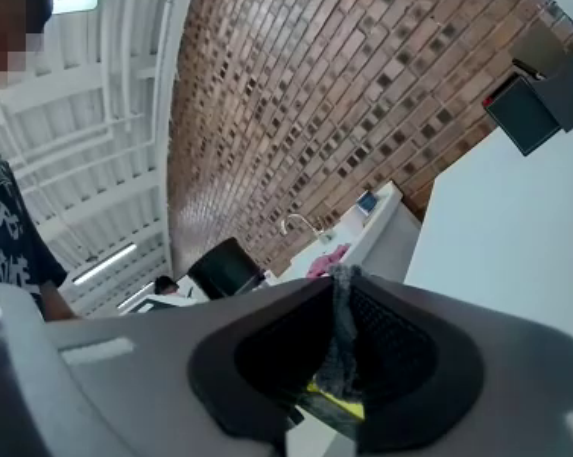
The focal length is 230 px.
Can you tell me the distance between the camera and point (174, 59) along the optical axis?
55.06 inches

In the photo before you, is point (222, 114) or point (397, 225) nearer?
point (397, 225)

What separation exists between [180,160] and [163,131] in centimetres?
34.4

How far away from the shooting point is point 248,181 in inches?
58.52

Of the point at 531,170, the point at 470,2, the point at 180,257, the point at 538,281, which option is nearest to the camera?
the point at 538,281

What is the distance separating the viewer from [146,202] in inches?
140.60

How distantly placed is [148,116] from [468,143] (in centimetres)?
270.2

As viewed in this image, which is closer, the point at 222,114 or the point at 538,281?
the point at 538,281

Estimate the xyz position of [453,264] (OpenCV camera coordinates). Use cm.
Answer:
(22.4, 6.3, 27.0)

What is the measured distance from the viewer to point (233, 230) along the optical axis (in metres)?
2.043

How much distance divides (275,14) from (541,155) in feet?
3.482

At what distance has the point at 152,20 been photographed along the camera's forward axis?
1298 millimetres

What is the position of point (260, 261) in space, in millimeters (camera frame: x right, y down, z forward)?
(-219, 283, 2036)

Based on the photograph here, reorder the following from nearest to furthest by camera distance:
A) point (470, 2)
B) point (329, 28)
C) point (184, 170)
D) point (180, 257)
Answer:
point (470, 2) < point (329, 28) < point (184, 170) < point (180, 257)

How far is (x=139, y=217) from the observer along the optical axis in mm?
3744

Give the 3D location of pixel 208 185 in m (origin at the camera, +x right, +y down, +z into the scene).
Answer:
(-0.656, -0.334, 1.933)

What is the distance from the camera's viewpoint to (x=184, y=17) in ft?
3.642

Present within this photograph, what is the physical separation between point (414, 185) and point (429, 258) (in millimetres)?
541

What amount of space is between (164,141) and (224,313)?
101.53 inches

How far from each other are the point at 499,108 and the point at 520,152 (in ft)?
0.346

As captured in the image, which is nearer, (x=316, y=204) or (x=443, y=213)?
(x=443, y=213)

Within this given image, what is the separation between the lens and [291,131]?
1.022m

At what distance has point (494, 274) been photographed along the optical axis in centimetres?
19.0
